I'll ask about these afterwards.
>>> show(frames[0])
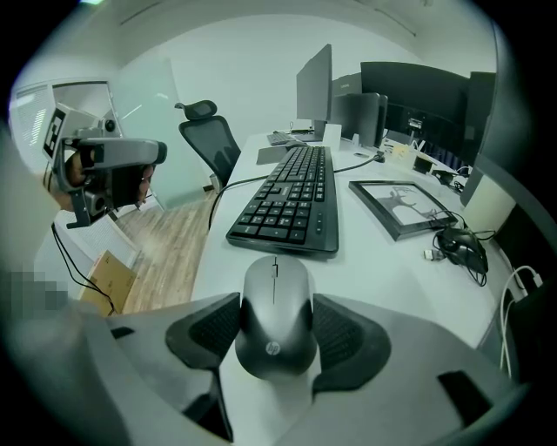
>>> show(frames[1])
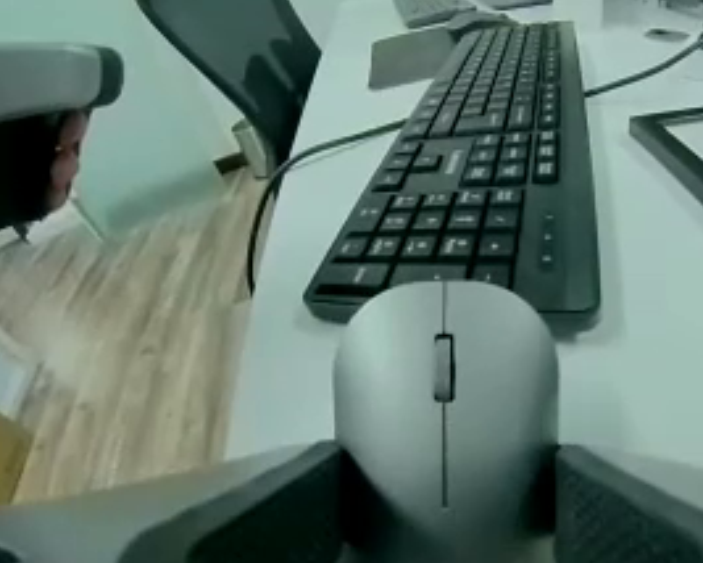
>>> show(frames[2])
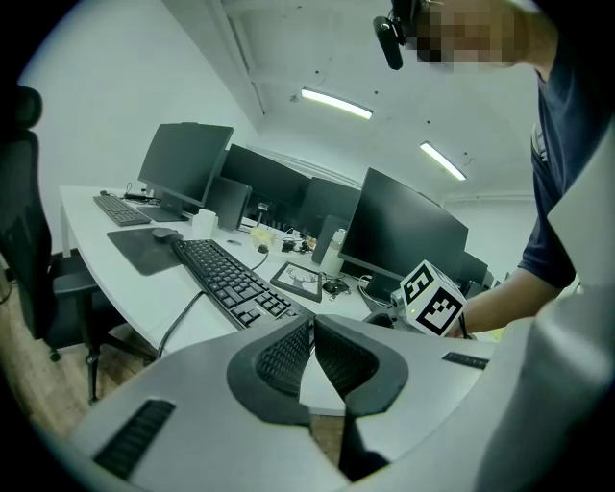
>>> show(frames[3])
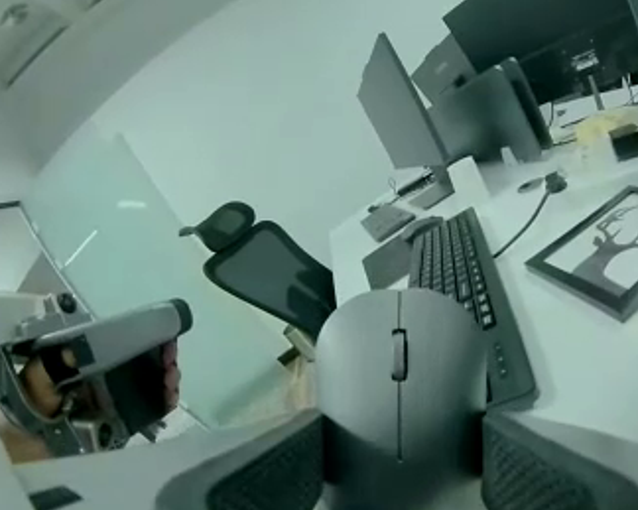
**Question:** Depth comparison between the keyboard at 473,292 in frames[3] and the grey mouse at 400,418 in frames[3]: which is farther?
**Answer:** The keyboard.

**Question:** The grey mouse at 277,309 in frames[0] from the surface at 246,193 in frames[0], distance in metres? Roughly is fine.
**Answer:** 0.24 m.

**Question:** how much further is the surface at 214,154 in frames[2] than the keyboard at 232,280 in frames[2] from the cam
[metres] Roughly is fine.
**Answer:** 0.14 m.

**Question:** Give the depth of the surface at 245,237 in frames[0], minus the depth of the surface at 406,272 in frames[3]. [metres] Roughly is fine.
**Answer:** -0.37 m.

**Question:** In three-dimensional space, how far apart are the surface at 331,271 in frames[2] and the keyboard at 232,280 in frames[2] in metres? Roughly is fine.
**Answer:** 0.39 m.

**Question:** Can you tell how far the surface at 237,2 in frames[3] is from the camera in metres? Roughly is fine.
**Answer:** 1.86 m.

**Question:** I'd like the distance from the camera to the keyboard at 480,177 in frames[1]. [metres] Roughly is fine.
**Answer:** 0.21 m.

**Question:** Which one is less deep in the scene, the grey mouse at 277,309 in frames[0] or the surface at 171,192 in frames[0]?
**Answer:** The grey mouse at 277,309 in frames[0].

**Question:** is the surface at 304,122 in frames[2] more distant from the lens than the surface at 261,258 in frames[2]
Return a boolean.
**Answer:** True

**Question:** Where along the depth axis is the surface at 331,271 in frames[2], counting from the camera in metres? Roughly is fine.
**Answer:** 0.59 m.

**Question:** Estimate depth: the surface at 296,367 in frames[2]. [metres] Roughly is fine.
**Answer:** 0.08 m.

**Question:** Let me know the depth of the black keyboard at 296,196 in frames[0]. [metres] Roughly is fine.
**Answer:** 0.20 m.

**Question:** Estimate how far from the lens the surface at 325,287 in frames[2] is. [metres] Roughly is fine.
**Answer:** 0.48 m.

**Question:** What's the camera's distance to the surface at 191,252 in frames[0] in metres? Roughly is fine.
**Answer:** 1.17 m.

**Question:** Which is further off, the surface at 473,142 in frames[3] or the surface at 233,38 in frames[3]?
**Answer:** The surface at 233,38 in frames[3].

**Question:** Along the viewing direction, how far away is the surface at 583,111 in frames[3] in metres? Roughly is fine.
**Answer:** 0.63 m.

